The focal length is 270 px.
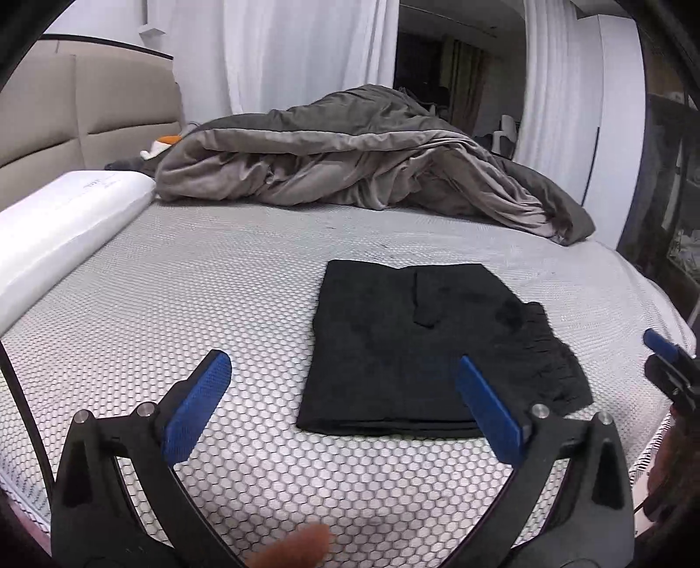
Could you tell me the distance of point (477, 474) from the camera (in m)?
0.181

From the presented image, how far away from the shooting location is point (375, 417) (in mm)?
223

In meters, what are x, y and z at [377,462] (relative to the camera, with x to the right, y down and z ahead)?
(0.030, 0.163, 0.200)

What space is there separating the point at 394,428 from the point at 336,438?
55mm

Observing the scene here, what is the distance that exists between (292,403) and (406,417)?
11.5 centimetres

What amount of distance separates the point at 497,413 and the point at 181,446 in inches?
4.01

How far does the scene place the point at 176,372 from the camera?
0.821 ft

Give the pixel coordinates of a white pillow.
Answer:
(65, 223)

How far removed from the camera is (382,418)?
223mm

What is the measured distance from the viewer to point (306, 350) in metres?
0.312

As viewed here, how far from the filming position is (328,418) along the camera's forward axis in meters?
0.221

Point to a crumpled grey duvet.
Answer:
[362, 166]

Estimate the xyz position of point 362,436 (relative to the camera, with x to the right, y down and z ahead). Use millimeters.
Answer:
(18, 147, 222)

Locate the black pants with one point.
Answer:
[419,345]

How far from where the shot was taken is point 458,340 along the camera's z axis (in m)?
0.317

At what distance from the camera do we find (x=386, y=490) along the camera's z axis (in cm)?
17.4

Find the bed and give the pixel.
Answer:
(183, 280)

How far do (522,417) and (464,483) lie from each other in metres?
0.192
